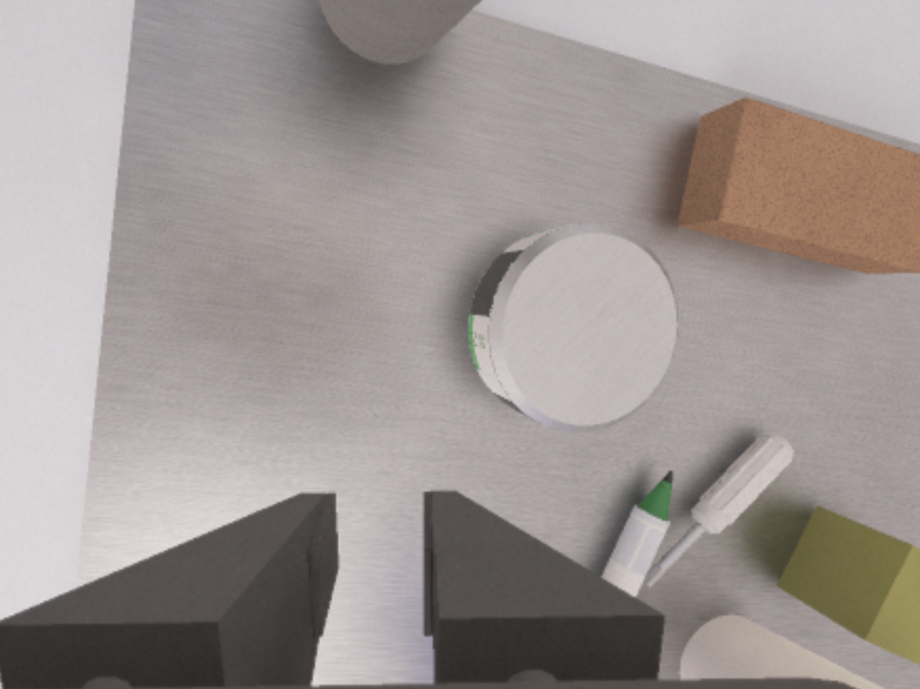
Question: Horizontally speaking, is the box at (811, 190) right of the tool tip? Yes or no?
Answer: Yes.

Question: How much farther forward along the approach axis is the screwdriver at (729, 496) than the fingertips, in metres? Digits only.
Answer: 0.154

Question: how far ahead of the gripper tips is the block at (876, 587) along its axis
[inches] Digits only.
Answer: 5.3

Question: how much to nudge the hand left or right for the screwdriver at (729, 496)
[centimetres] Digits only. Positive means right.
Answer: 15.9

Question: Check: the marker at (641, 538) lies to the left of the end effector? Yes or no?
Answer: No.

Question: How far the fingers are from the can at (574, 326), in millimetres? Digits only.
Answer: 141

